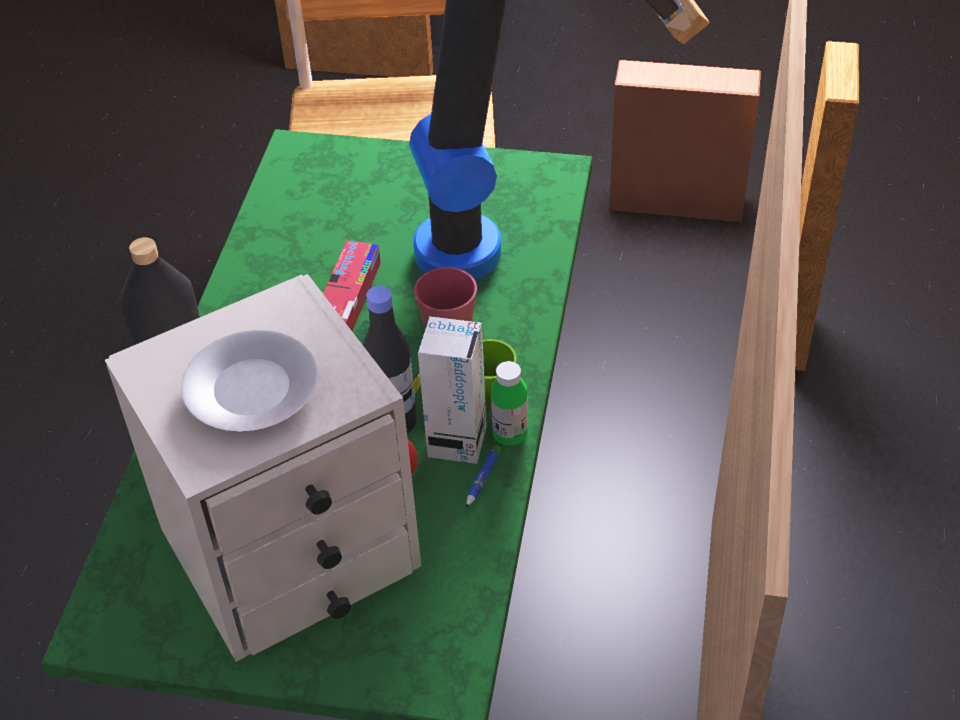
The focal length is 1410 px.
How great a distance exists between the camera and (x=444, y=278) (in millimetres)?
1925

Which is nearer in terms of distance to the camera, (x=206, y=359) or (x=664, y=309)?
(x=206, y=359)

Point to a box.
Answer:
(453, 389)

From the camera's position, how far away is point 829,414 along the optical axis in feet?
9.942

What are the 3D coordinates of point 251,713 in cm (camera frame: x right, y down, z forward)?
(-42.0, 65.0, 258.7)

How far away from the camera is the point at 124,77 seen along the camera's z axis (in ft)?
12.971

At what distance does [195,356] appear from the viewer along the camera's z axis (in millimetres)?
1496

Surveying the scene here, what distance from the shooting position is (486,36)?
1.761 meters

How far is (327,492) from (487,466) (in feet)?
1.216

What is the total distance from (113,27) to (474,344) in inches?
111.98

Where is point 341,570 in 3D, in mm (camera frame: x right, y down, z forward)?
(-156, 237, 1587)

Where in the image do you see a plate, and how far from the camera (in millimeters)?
[249,380], 1486 millimeters

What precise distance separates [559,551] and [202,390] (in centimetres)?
145.6

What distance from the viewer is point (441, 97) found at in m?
1.834

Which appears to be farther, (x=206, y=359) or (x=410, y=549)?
(x=410, y=549)

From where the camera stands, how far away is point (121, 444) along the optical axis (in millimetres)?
3037

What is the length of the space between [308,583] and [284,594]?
1.16 inches

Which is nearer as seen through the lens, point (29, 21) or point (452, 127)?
point (452, 127)

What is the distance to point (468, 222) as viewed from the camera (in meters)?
1.974
